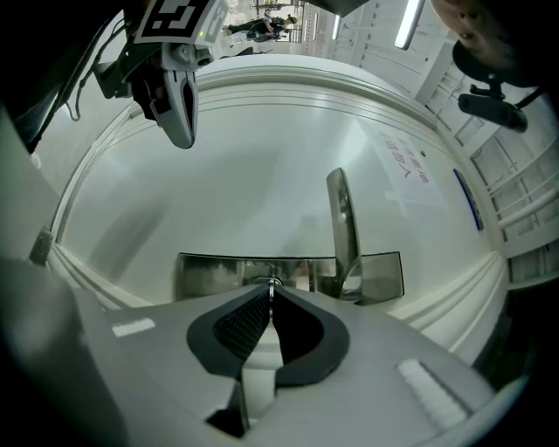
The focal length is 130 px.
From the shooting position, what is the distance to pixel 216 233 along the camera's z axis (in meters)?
0.173

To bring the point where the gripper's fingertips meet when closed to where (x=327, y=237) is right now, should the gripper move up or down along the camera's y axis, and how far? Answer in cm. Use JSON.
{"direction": "up", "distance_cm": 2.8}

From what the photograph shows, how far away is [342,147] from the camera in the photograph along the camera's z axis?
9.80 inches

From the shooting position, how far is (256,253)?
164 millimetres

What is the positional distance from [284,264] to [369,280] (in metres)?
0.120

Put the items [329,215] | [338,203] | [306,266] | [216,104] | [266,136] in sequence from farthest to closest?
[216,104] > [266,136] > [329,215] > [306,266] > [338,203]

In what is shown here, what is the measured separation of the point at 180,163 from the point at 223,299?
284 millimetres

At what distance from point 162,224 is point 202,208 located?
0.252 ft

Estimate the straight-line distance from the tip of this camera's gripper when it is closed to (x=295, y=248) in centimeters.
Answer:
7.0

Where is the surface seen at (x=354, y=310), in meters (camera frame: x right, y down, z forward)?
(0.049, 0.059, 0.069)

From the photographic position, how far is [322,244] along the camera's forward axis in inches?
6.68

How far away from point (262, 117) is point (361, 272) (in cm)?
38.3

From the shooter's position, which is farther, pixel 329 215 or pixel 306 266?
pixel 329 215

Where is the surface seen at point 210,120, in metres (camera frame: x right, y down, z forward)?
(-0.186, -0.275, 0.291)

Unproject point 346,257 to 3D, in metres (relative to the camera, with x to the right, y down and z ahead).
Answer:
(0.057, 0.031, 0.101)

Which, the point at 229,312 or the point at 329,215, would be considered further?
the point at 329,215

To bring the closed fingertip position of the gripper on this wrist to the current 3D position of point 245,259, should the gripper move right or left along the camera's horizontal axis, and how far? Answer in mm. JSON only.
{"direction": "left", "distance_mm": 34}

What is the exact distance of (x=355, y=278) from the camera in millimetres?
93

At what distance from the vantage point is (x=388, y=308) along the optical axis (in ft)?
0.431

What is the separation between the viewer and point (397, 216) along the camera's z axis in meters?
0.189

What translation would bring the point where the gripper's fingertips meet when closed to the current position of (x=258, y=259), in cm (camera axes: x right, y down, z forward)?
(-1.7, -0.3, 5.4)

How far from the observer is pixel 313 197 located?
198 millimetres

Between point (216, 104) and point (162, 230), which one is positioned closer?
point (162, 230)

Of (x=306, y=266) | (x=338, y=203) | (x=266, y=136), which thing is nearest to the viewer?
(x=338, y=203)

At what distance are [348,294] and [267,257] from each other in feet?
0.331

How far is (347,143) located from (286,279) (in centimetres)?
30.7

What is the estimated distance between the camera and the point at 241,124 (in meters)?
0.277
